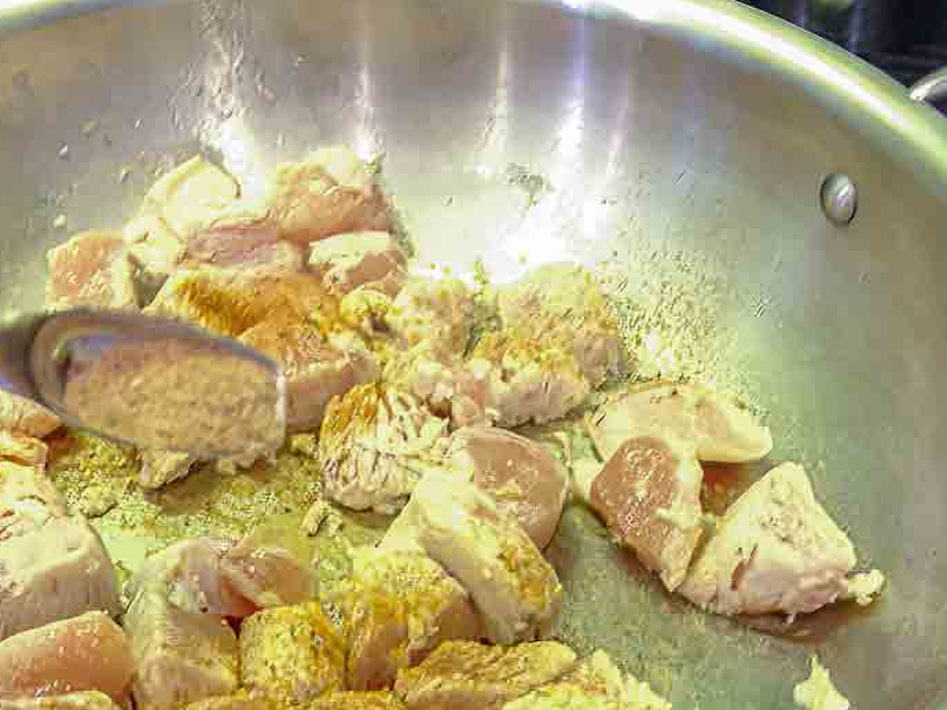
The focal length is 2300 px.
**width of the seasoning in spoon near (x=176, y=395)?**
2.2 cm wide.

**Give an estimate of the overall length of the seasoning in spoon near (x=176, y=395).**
Probably 4.4 cm.

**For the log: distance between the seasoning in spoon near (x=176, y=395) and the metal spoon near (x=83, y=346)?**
Just about 3.0 cm.

